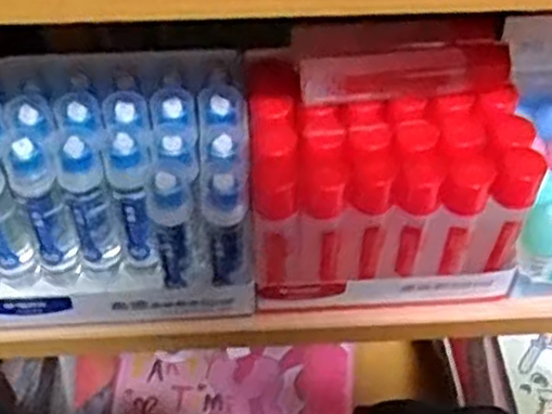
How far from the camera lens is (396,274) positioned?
530 millimetres

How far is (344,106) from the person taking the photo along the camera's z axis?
50.9 cm

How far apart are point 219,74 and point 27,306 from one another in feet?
0.638

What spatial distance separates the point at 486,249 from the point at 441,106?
0.094 metres

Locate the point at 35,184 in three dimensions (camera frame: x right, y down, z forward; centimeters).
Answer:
(-14.5, -1.3, 49.4)

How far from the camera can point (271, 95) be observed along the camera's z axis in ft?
1.731

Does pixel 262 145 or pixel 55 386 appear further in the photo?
pixel 55 386

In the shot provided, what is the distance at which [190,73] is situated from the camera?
20.90 inches

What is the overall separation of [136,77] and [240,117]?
0.075 metres

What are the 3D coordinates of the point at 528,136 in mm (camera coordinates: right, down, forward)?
(154, -43, 498)

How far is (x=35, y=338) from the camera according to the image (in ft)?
1.798

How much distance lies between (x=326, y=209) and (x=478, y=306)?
149mm

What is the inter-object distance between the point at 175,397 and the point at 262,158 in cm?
33.4

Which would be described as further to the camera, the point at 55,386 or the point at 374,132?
the point at 55,386

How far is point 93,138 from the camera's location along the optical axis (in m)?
0.502

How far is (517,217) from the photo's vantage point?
0.491 metres

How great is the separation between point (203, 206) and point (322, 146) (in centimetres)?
7.9

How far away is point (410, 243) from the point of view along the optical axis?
19.93 inches

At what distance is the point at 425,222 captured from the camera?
49.1 centimetres

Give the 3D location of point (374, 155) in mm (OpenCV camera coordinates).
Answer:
(57, -29, 474)
